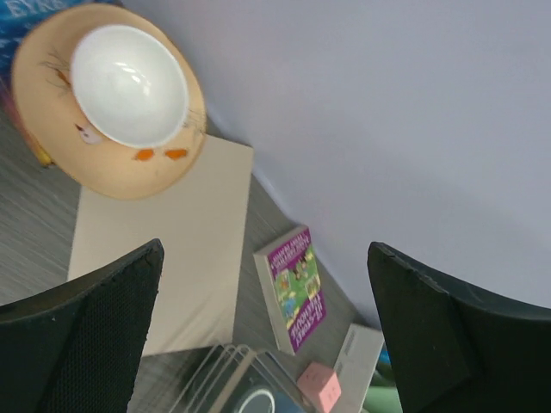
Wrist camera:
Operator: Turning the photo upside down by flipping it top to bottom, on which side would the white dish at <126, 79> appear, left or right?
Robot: left
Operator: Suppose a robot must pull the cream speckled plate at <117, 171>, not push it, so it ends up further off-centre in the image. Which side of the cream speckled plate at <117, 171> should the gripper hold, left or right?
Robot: left
